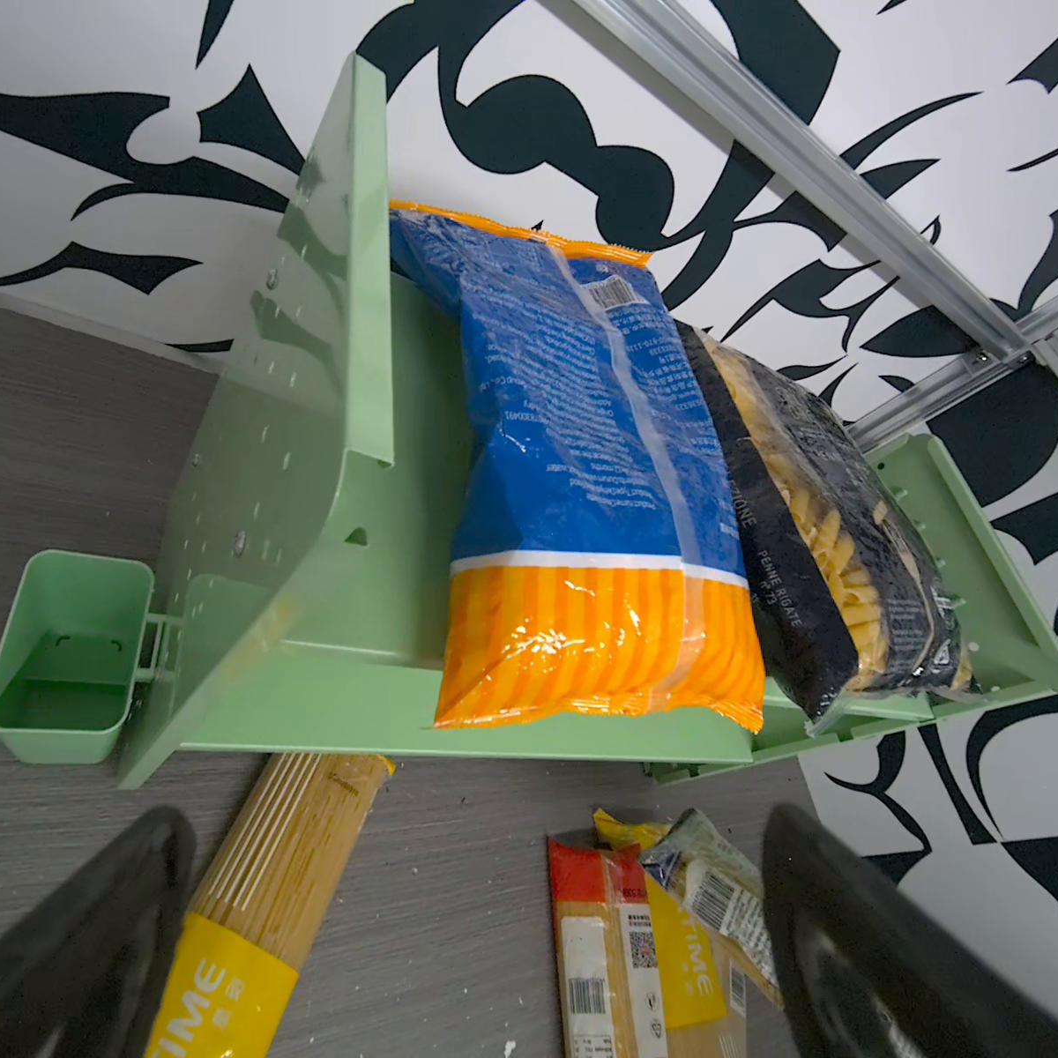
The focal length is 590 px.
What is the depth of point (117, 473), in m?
0.465
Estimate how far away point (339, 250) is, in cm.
17.5
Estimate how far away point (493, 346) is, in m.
0.222
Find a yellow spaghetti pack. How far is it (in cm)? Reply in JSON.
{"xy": [597, 600], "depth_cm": 21.4}
